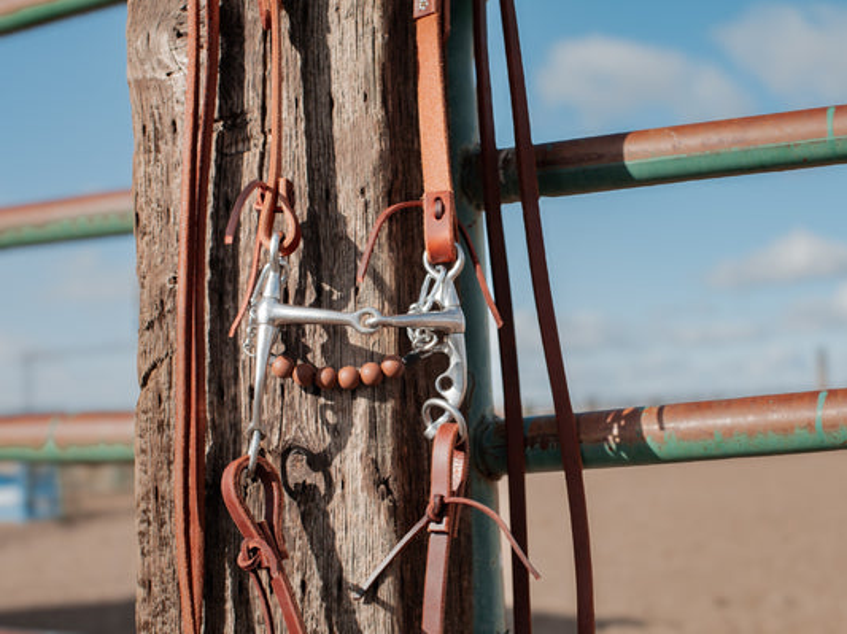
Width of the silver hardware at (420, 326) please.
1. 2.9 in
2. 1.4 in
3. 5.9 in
3
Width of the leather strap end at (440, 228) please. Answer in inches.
0.8 in
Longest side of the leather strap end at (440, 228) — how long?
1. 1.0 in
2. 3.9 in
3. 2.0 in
3
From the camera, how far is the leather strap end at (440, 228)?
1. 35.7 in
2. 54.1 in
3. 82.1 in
1
